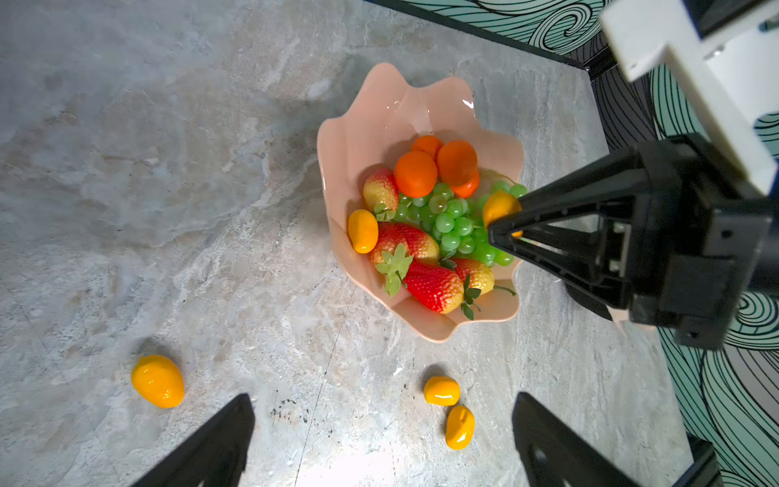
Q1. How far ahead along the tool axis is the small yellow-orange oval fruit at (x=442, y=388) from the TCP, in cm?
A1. Around 12.3 cm forward.

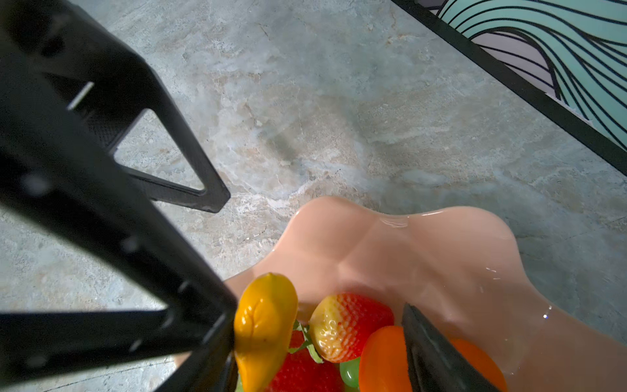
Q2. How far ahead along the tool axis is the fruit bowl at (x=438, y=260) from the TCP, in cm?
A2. Around 5.2 cm forward.

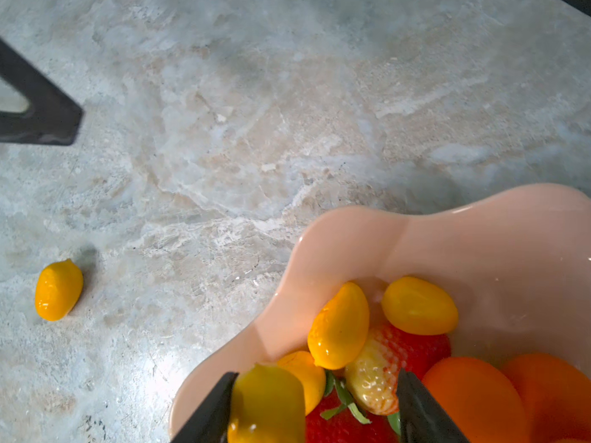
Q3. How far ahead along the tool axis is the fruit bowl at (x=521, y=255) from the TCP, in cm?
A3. Around 5.4 cm forward.

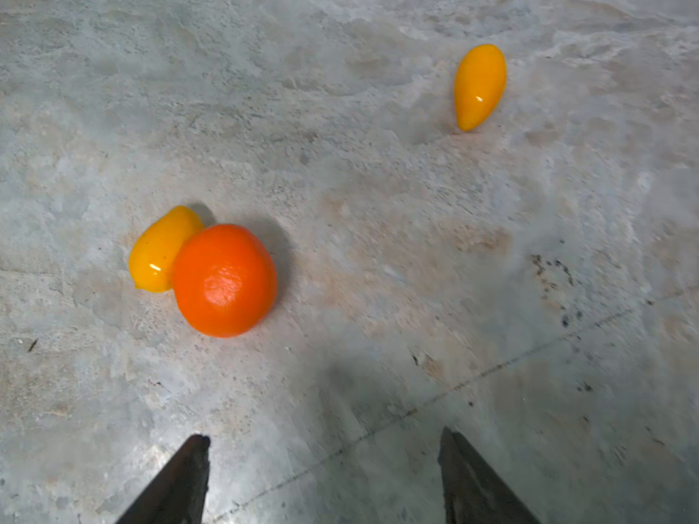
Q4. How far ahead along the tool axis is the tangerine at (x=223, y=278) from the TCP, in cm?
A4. Around 5.9 cm forward.

